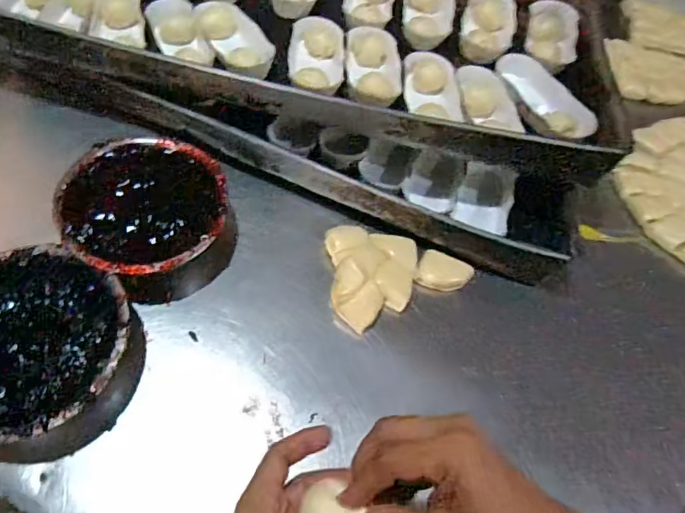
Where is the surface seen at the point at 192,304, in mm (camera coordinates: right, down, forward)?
(-168, 54, 539)

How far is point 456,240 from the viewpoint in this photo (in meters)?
0.612

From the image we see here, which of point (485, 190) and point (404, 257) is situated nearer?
point (404, 257)

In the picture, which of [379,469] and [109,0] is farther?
[109,0]

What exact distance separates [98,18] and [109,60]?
4.55 inches

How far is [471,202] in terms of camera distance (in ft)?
2.261

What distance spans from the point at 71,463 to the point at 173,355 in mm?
132

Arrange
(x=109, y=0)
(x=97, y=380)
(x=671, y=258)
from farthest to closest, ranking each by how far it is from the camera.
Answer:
(x=671, y=258)
(x=109, y=0)
(x=97, y=380)

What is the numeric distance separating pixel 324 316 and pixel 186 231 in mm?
179

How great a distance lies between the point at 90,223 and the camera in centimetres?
48.4

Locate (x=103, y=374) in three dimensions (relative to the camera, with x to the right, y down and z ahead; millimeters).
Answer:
(-211, 105, 418)

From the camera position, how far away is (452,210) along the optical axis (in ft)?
2.139

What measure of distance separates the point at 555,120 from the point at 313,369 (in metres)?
0.440

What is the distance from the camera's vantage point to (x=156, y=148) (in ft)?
1.835

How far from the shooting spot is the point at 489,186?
680mm

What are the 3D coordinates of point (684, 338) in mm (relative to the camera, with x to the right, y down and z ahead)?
(383, 91, 636)

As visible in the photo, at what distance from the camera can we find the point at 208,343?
517 millimetres

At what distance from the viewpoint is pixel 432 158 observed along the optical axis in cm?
67.3

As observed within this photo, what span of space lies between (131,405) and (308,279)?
0.786ft

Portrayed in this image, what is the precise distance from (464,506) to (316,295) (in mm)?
328

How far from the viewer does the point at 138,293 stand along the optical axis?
516 millimetres

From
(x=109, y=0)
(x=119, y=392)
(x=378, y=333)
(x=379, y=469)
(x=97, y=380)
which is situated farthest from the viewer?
(x=109, y=0)

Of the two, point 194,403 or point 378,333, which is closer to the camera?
point 194,403
